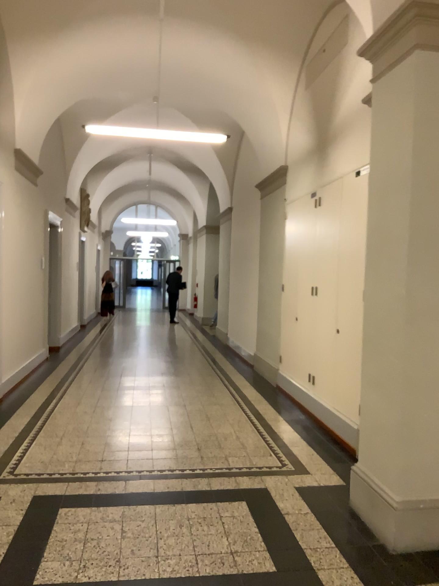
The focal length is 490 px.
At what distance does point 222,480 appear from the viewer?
11.8 feet

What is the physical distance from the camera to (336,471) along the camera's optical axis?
3.86 metres

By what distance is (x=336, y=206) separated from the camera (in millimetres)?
4914

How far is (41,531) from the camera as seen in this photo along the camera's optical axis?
2.84 m

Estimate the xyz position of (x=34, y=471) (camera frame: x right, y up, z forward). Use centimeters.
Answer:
(-138, -133, 364)

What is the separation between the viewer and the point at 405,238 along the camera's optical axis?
275 centimetres

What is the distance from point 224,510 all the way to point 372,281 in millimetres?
1736

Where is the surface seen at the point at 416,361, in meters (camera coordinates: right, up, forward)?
(1.06, -0.38, 2.68)

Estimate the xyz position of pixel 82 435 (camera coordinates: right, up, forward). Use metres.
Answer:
(-1.25, -1.30, 4.45)

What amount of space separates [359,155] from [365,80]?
744mm

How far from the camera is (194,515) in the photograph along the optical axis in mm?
3061

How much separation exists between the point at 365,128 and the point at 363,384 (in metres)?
2.44

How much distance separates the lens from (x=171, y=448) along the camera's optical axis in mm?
4207

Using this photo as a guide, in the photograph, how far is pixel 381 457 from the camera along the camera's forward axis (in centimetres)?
299

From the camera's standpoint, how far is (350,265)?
4.70 meters

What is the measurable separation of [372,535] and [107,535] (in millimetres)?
1539

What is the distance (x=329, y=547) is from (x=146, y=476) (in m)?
1.46
